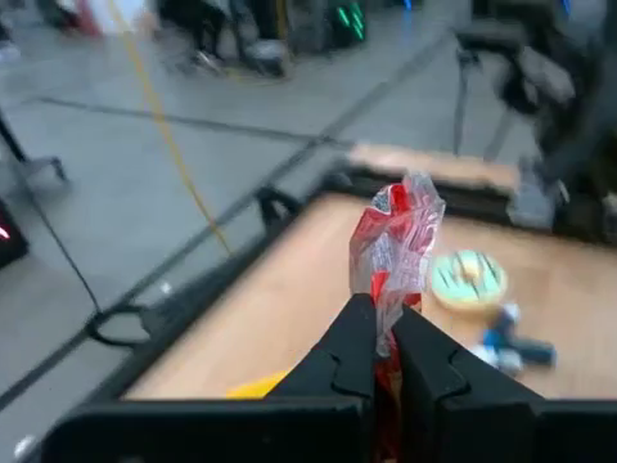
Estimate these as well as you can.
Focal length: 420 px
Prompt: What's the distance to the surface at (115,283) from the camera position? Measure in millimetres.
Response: 1979 millimetres

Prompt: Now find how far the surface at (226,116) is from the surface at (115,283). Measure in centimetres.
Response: 204.7 centimetres

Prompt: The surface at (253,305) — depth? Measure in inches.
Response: 19.4 inches

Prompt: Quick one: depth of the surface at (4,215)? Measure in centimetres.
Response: 215.8 centimetres

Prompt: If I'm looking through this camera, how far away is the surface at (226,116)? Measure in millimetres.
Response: 3608 millimetres

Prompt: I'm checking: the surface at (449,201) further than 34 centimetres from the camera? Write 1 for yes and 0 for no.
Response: 1

